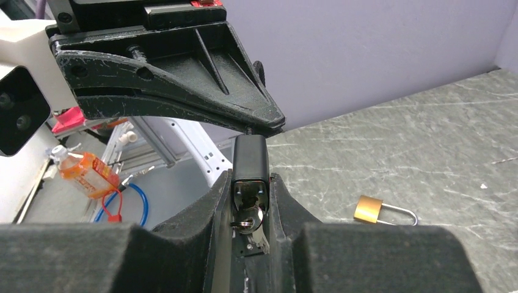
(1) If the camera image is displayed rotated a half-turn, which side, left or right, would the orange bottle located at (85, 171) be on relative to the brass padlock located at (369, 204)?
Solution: right
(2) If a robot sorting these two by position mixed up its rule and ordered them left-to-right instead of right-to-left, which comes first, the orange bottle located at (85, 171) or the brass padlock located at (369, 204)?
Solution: the orange bottle
